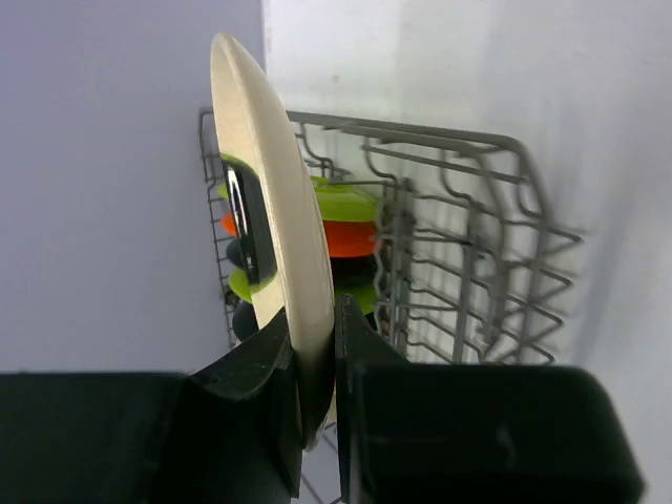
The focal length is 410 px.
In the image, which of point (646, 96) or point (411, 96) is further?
point (411, 96)

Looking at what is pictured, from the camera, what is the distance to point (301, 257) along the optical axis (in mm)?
89

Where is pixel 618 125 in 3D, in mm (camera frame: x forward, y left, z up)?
(215, -148, 70)

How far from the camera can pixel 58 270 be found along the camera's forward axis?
0.472 meters

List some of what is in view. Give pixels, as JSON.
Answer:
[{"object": "cream plate", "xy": [275, 231]}]

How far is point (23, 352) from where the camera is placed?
0.484 metres

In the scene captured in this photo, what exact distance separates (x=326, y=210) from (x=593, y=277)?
0.606ft

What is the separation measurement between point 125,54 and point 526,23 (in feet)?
1.298

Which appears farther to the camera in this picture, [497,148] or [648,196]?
[497,148]

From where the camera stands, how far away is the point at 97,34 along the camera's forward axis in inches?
16.17

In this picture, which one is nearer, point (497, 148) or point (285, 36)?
point (497, 148)

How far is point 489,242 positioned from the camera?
0.970ft

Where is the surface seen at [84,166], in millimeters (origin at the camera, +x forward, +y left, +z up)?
(448, 281, 101)

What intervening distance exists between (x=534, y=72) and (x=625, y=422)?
220mm

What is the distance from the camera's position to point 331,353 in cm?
9.9

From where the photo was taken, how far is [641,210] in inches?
8.51

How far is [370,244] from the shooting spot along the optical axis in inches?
13.37

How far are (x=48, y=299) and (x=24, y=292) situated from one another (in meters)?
0.025
